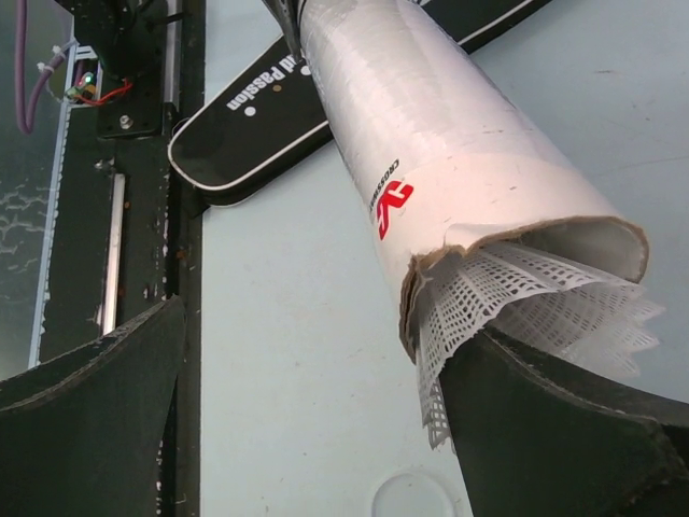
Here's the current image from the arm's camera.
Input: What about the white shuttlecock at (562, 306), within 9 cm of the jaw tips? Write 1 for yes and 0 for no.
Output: 1
